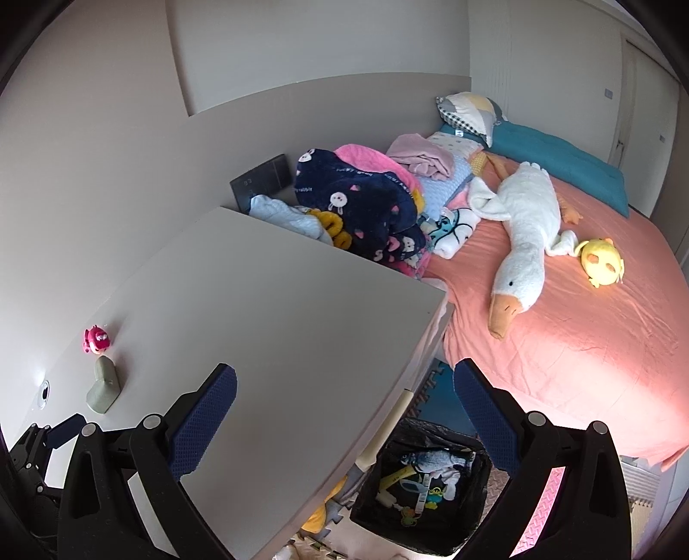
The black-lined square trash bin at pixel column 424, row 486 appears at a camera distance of 66.0 cm.
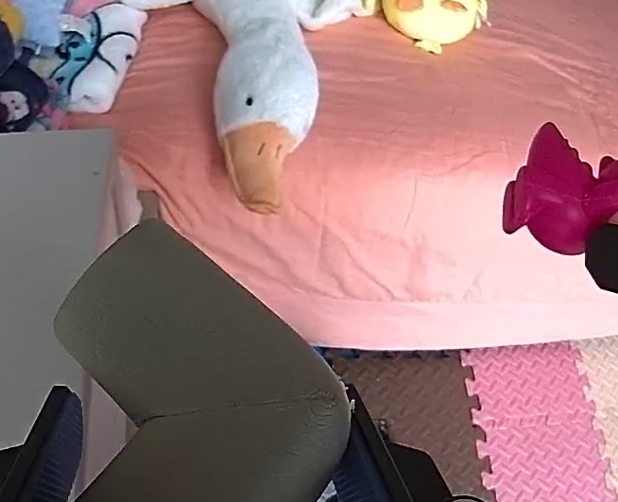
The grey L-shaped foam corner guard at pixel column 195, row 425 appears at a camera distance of 9.5 cm.
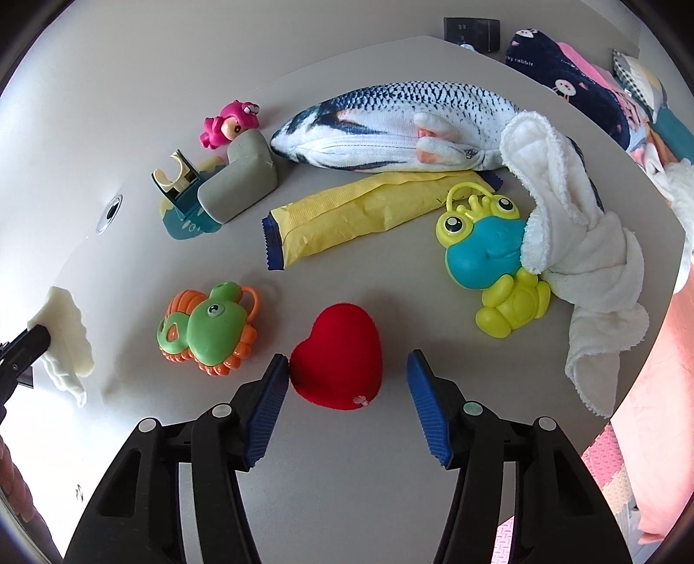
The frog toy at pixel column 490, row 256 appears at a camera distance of 10.9 cm.
